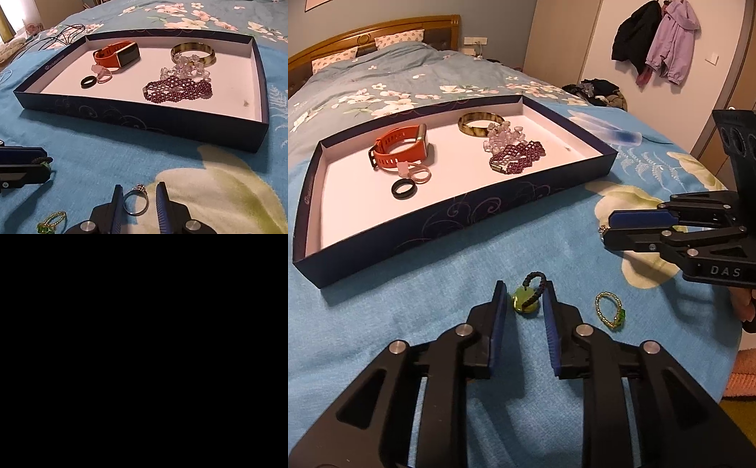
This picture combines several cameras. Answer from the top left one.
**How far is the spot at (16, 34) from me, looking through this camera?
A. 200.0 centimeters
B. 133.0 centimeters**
A. 200.0 centimeters

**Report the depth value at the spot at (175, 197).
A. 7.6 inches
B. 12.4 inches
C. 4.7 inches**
C. 4.7 inches

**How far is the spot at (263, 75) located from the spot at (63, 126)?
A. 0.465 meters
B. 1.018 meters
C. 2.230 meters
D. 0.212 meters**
D. 0.212 meters

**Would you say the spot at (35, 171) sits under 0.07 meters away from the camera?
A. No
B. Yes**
A. No

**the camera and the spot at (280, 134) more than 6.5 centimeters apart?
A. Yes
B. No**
A. Yes

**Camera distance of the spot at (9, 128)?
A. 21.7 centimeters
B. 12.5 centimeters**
A. 21.7 centimeters

